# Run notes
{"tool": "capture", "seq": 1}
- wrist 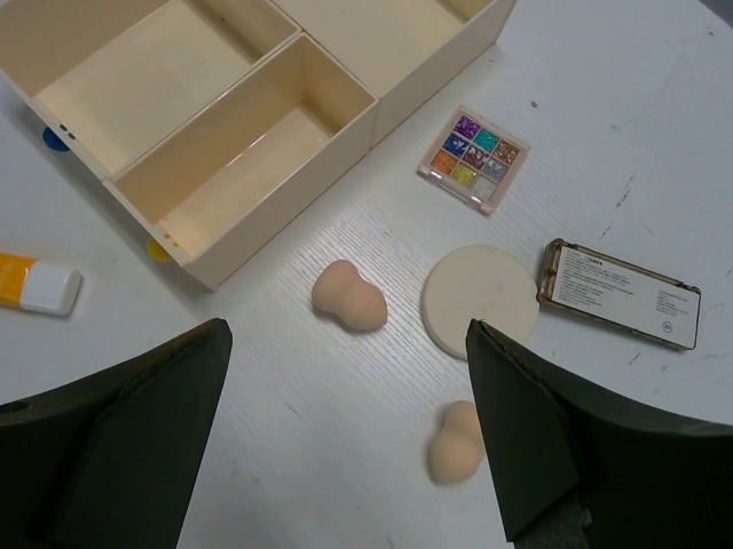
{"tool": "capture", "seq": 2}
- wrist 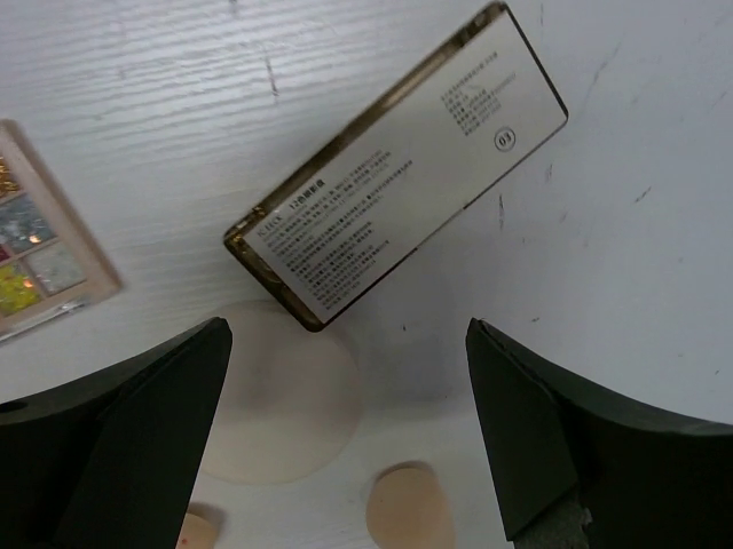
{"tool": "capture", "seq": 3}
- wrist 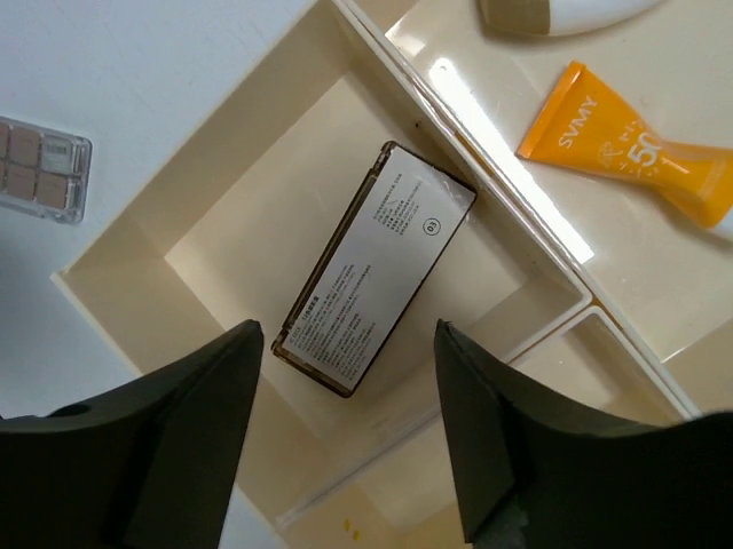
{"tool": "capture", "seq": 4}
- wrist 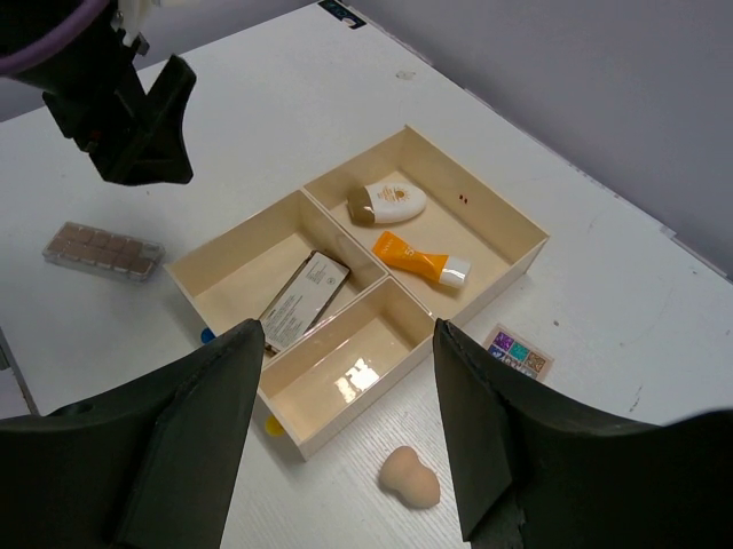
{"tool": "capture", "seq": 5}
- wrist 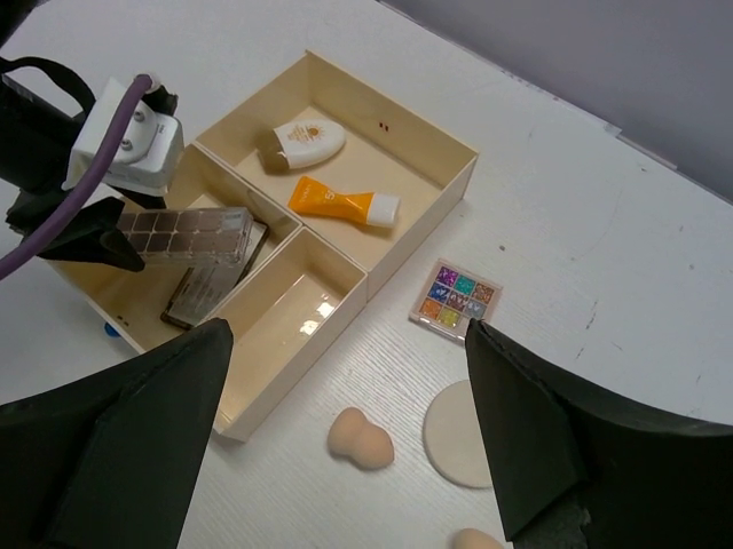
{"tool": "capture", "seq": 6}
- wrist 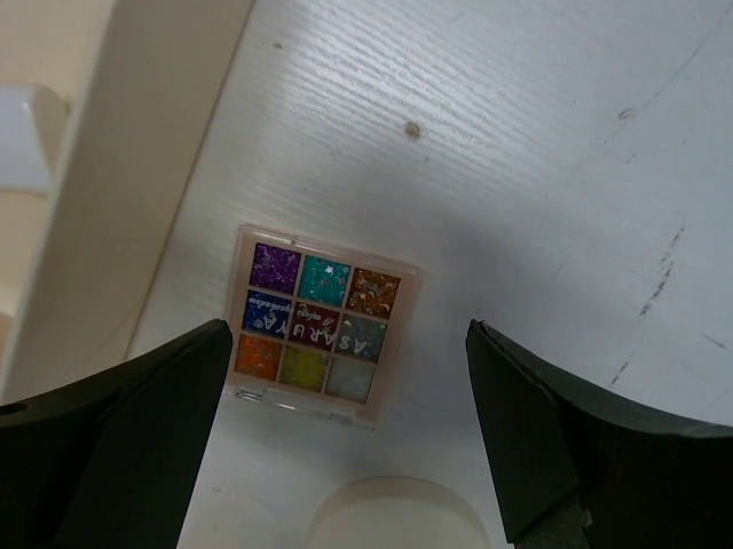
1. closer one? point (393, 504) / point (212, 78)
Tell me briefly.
Point (212, 78), I think.
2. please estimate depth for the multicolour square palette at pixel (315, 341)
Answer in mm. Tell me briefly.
Around 180 mm.
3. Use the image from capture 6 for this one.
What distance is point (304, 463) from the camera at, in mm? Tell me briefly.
Estimated at 201 mm.
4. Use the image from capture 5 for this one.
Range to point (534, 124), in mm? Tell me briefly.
537 mm.
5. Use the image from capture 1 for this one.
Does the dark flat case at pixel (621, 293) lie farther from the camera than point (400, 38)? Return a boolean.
False
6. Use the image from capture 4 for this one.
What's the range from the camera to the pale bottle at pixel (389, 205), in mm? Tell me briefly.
That's 549 mm.
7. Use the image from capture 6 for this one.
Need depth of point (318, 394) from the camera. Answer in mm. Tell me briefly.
The camera is 188 mm from point (318, 394).
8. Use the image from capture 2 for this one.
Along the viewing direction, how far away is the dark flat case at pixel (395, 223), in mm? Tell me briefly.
Looks like 167 mm.
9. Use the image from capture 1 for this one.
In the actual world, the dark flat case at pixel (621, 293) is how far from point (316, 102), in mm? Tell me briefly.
281 mm
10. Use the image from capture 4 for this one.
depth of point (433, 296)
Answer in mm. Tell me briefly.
I'd estimate 512 mm.
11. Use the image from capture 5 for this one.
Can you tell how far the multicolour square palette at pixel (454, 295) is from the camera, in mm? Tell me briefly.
Maybe 438 mm.
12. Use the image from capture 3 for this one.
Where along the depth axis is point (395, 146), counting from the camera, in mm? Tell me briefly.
214 mm.
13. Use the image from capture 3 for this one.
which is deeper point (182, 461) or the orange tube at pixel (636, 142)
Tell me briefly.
The orange tube at pixel (636, 142) is farther.
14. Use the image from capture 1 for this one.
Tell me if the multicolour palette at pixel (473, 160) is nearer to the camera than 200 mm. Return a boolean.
False
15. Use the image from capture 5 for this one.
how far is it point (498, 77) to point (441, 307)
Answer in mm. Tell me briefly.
They're about 332 mm apart.
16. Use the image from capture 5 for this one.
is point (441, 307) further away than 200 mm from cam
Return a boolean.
True
